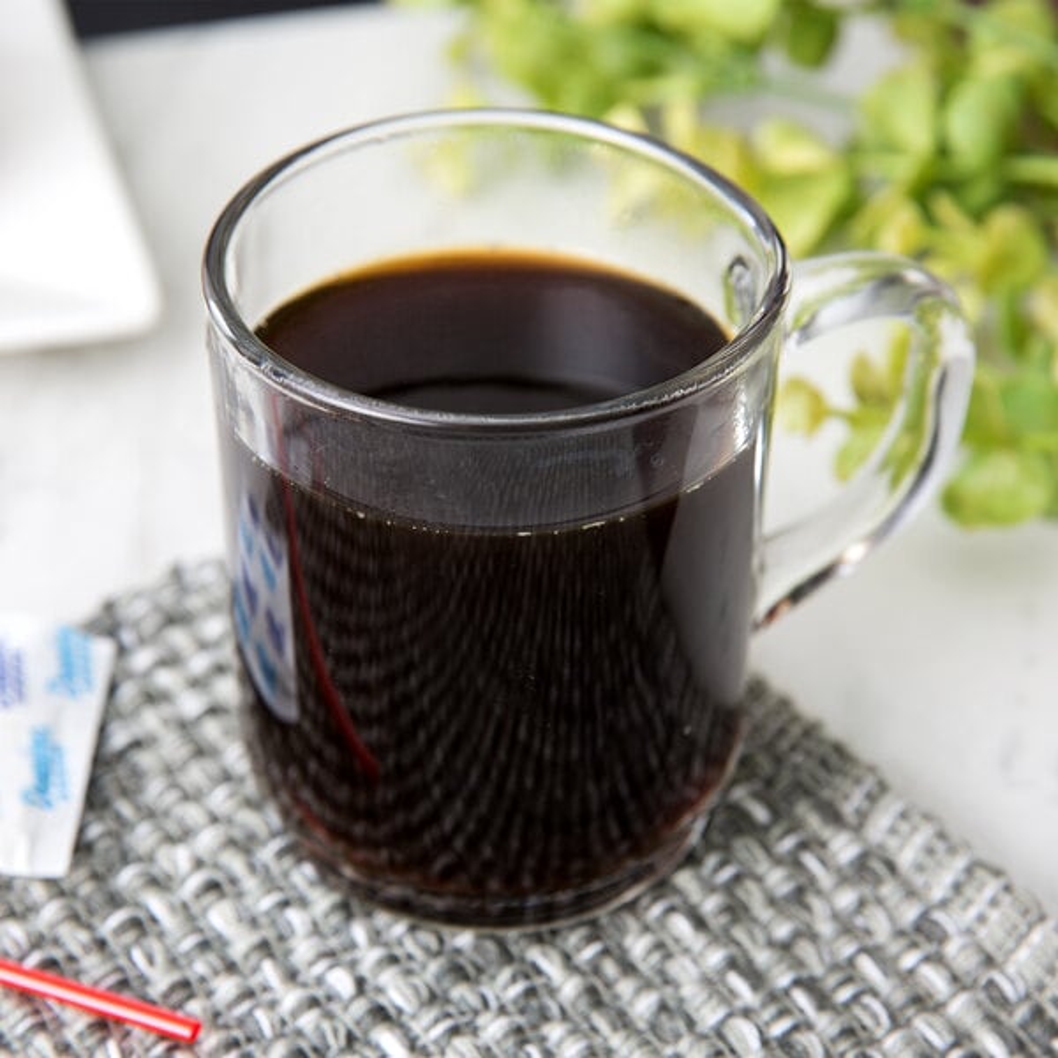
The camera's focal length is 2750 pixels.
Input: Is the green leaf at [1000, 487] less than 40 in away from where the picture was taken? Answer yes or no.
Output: yes
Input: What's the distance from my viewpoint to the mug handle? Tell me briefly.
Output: 16.9 in from the camera.
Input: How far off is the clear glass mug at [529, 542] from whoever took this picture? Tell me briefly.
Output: Around 14.3 in.
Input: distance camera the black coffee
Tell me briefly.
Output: 14.6 in or so.
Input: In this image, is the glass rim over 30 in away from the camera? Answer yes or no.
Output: no
